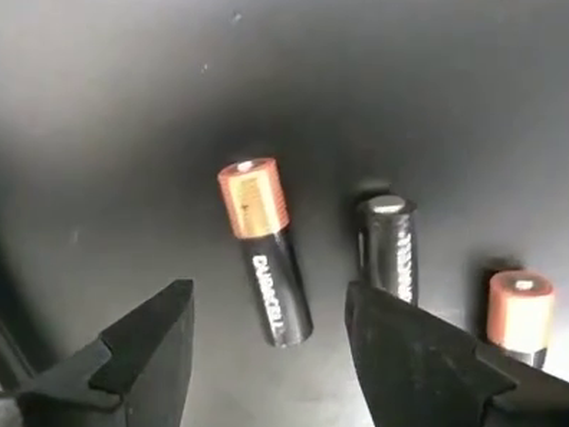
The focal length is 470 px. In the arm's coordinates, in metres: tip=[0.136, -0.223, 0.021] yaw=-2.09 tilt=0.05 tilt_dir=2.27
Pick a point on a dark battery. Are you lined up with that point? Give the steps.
Dark battery: at (249, 178)
Where the gripper would land: (266, 270)
Error right in the image ≈ -0.005 m
Error up in the image ≈ 0.025 m
Image right, in the arm's axes = (cos(yaw), sin(yaw)) = (cos(-2.09), sin(-2.09)) = (-0.496, -0.868)
Image up, in the arm's axes = (-sin(yaw), cos(yaw)) = (0.868, -0.496)
Move = error right × image right + error up × image up = -0.005 × (-0.496, -0.868) + 0.025 × (0.868, -0.496) = (0.024, -0.008) m
Target = tip + move = (0.136, -0.223) + (0.024, -0.008) = (0.160, -0.231) m
Length of the move = √(0.024² + (-0.008)²) = 0.025 m
Lined up (within 0.02 m)? 0.025 ≥ 0.02, so no
